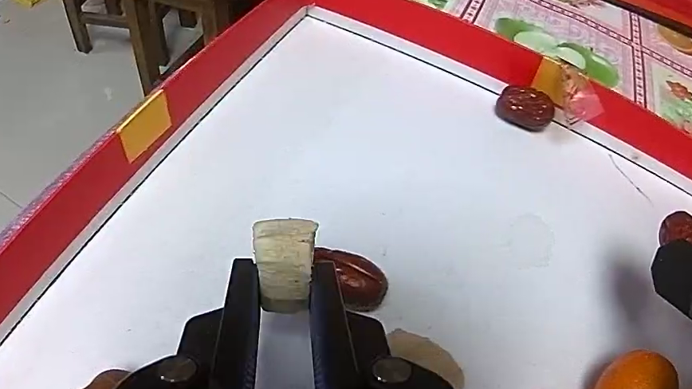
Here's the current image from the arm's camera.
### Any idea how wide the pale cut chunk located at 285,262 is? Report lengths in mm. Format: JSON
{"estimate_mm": 13}

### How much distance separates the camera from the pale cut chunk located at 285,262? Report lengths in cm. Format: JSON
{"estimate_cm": 11.7}

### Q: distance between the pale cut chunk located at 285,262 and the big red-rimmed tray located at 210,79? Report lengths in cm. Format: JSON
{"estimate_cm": 10.4}

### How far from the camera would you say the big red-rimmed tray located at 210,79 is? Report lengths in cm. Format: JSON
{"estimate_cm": 19.9}

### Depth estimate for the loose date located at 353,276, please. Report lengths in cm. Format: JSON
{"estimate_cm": 14.5}

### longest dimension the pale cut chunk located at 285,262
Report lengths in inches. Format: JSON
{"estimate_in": 1.0}

